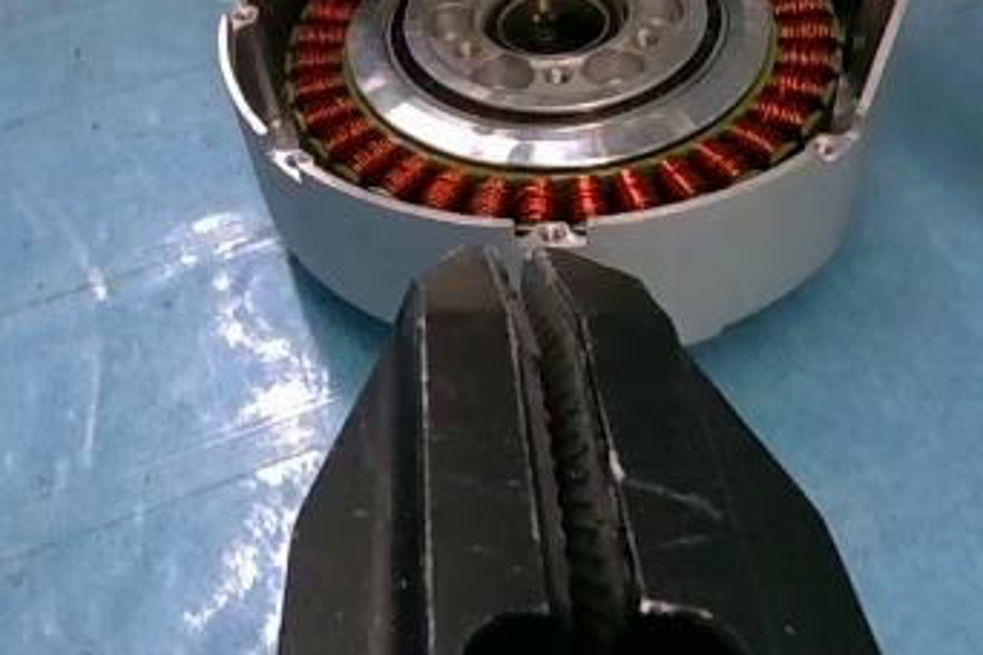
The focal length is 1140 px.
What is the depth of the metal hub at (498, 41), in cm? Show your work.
Physical size: about 5.9 cm
Edges: (349, 41), (771, 41)
Size in pixels = 771 - 349 = 422 px
Depth = focal length * physical size / size in pixels = 1140 * 5.9 / 422 = 15.9 cm
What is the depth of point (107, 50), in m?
0.231
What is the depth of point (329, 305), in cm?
17.8
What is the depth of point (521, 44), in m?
0.170
